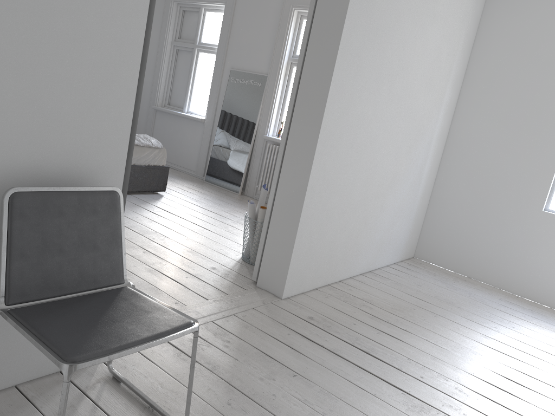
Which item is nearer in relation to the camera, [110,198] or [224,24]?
[110,198]

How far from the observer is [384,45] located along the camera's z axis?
322 centimetres

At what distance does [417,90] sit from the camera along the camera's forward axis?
3.85m

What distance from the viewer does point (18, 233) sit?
1.49 metres

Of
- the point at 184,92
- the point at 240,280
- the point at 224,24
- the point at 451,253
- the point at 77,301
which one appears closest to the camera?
the point at 77,301

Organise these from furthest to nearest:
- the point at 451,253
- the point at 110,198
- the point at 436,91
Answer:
the point at 451,253 → the point at 436,91 → the point at 110,198

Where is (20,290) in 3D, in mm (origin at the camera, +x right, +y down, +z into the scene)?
(-802, 264, 1503)

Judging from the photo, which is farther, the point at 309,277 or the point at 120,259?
the point at 309,277

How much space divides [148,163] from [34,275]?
11.9 feet

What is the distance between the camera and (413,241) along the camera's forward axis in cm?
482

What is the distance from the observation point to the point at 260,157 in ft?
20.0

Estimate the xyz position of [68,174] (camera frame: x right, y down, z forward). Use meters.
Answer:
(-0.75, -0.11, 1.72)

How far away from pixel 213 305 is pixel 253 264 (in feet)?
2.89

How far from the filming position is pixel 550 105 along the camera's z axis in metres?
4.17

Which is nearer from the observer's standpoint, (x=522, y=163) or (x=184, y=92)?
(x=522, y=163)

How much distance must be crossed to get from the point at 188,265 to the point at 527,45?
3497 mm

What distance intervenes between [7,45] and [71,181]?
496 mm

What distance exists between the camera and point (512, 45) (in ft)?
14.2

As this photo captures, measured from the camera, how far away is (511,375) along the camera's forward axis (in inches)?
109

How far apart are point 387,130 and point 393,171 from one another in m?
0.44

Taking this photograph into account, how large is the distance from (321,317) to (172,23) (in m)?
5.61

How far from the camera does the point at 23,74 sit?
4.94 ft

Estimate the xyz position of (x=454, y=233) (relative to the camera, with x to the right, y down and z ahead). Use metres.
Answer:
(1.73, 0.27, 4.70)
